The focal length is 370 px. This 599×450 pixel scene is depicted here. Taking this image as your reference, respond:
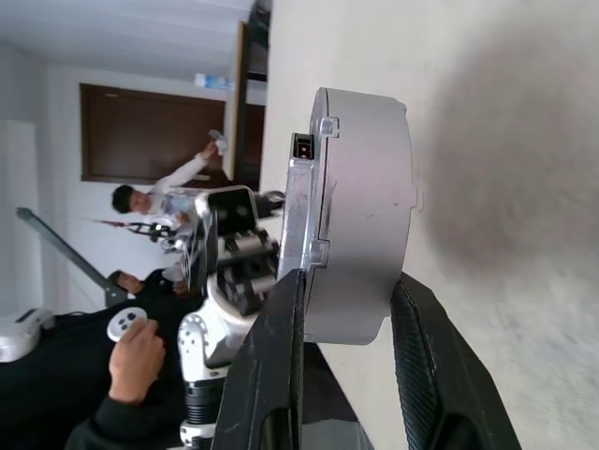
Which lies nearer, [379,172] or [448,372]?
[448,372]

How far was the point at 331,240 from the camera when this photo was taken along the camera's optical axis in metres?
0.09

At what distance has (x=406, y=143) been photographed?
3.73 inches

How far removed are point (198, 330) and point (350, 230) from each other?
25.9 centimetres

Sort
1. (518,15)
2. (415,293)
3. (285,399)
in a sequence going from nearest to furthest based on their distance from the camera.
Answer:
(285,399) < (415,293) < (518,15)

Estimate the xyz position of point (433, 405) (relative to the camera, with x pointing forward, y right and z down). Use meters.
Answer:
(0.064, 0.024, 0.031)

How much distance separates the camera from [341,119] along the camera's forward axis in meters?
0.10

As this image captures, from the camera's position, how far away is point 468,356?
6.9 centimetres

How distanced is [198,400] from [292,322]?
0.29m

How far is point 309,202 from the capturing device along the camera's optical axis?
0.10 meters

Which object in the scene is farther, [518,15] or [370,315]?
[518,15]

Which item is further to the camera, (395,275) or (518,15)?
(518,15)

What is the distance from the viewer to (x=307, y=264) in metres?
0.09

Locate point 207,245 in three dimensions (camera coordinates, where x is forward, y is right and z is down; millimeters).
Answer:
(236, -56, 13)

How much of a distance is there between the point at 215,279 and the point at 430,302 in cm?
18.2

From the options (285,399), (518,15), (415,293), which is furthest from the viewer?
(518,15)

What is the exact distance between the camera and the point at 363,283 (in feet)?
0.30

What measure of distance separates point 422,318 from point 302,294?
0.086 ft

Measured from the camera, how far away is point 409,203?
0.09 m

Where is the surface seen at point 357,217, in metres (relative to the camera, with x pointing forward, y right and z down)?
(0.090, 0.015, -0.002)

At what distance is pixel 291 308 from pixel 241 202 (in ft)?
0.59

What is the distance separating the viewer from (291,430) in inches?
2.30
